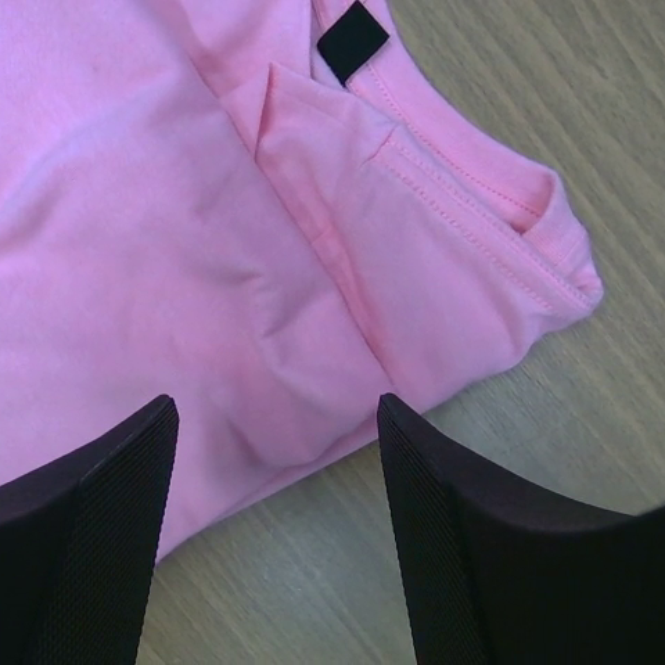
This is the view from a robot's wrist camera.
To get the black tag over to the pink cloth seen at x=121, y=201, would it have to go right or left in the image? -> Left.
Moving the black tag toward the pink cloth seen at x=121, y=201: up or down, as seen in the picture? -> Down.
